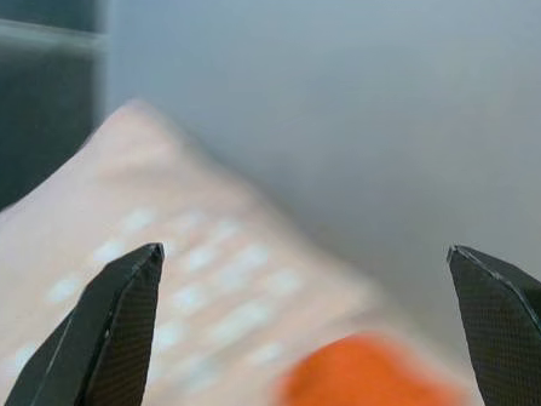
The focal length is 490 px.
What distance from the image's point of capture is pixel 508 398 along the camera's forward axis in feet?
0.283

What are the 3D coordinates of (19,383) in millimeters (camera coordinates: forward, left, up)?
(73, 37, -27)

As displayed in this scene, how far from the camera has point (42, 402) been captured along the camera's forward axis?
68 mm

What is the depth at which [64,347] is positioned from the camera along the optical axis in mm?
76

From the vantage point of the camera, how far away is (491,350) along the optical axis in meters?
0.095

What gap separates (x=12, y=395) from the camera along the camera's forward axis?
0.239ft

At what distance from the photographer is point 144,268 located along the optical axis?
0.319 ft

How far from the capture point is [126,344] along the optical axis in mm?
83

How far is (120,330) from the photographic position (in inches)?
3.20

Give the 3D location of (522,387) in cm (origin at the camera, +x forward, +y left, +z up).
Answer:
(8.2, -4.2, -3.1)

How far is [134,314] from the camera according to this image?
89mm
